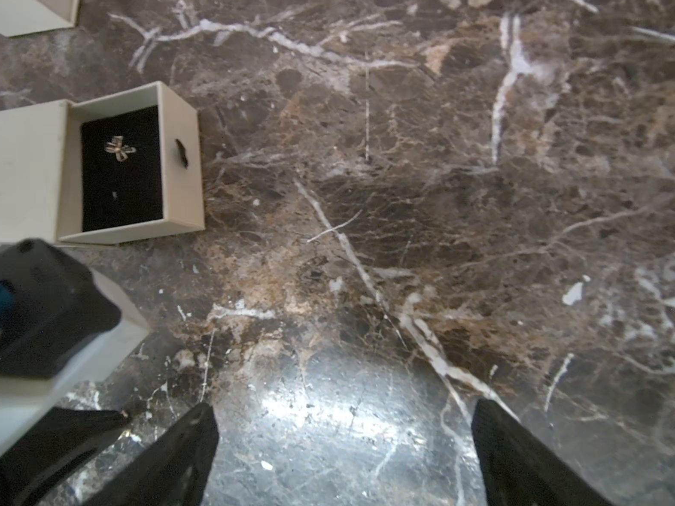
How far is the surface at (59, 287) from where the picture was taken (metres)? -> 0.094 metres
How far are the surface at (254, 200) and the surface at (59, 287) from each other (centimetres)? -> 10.1 centimetres
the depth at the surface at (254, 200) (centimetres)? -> 17.8 centimetres
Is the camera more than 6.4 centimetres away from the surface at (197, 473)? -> Yes
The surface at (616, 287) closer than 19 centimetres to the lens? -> Yes
